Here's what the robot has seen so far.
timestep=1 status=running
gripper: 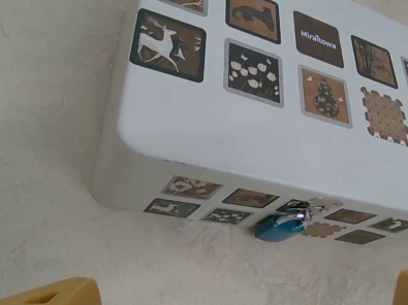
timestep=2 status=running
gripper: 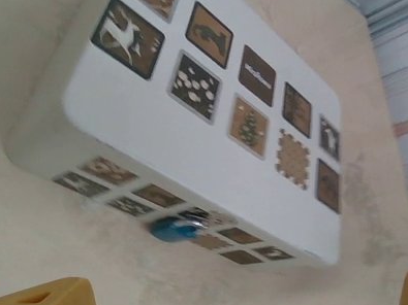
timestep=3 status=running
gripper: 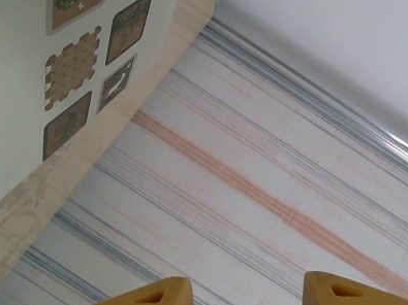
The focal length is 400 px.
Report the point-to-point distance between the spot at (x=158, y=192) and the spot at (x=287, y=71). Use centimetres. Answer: 36.2
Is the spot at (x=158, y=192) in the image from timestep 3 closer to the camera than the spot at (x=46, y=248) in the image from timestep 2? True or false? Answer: false
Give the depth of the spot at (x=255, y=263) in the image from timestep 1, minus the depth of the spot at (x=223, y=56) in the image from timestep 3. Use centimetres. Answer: -55.6
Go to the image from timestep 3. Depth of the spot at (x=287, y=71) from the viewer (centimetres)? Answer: 82.8
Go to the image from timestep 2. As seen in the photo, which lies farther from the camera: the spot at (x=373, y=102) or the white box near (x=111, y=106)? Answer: spot at (x=373, y=102)
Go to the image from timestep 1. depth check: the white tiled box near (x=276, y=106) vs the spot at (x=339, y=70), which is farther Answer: spot at (x=339, y=70)
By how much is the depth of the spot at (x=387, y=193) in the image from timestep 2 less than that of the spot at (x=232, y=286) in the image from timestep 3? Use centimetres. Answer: 9.6
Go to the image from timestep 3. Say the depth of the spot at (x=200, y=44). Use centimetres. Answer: 83.1
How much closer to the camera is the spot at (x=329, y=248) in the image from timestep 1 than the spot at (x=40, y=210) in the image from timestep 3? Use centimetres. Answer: 27.6
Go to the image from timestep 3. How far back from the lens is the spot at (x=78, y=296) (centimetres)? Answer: 68.2
